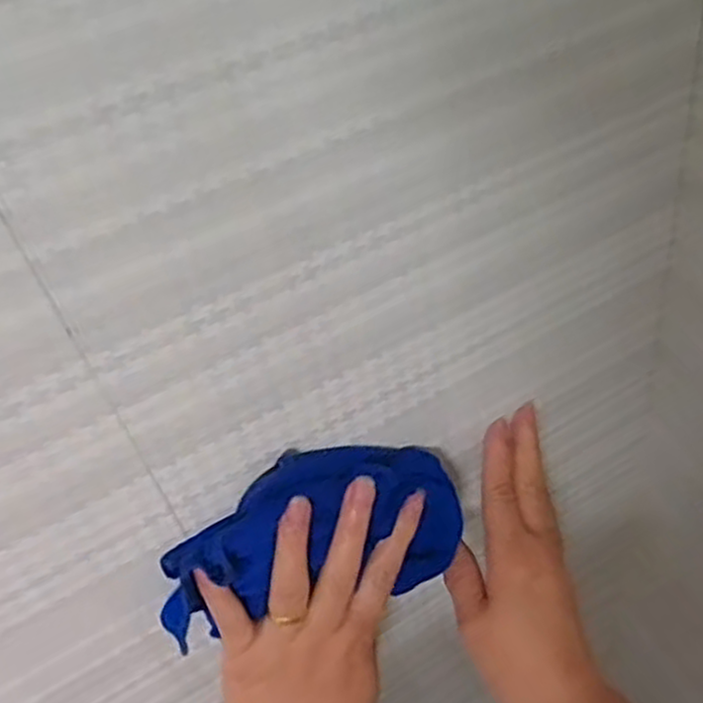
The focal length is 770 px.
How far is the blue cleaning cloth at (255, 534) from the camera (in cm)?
38.0
